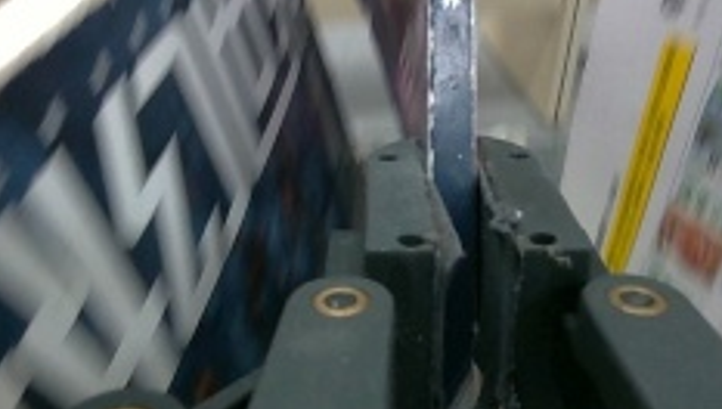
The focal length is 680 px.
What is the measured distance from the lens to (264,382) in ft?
0.200

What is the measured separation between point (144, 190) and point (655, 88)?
6.09 inches

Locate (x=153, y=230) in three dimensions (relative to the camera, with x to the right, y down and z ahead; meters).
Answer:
(-0.033, 0.004, 0.109)

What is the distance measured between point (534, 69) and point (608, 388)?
72.46 inches

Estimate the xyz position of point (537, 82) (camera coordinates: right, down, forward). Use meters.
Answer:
(0.485, -0.337, 1.803)

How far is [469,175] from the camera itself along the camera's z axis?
0.335 feet

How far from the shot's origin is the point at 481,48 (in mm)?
2129

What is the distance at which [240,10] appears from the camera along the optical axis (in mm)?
154

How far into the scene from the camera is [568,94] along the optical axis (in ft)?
5.685

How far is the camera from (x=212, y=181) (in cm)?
13.1

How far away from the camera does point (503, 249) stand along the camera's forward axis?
0.278 ft

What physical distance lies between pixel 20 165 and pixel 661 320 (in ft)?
0.241

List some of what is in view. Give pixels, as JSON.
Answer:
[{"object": "dark blue book", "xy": [94, 224]}]

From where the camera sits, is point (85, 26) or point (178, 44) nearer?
point (85, 26)

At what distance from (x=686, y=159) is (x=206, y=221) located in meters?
0.144

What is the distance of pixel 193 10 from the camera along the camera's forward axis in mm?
130

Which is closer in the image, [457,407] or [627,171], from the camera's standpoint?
[457,407]

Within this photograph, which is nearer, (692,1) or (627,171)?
(692,1)
